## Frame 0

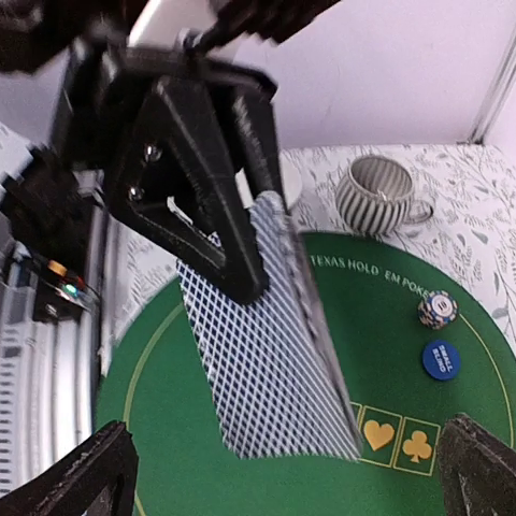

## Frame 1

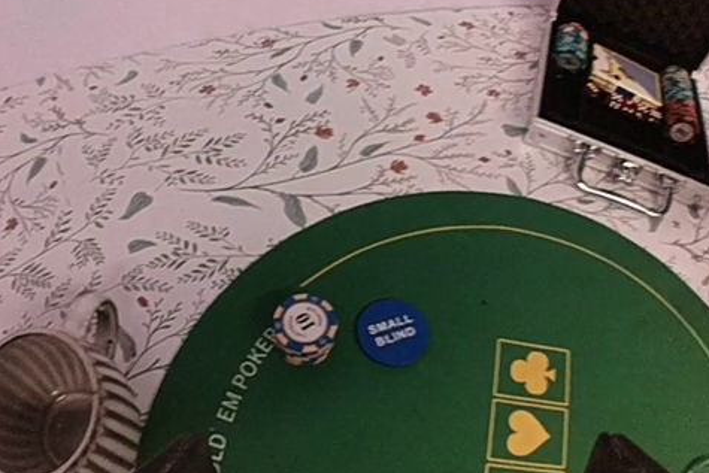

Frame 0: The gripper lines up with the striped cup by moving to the right.
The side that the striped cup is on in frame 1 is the left.
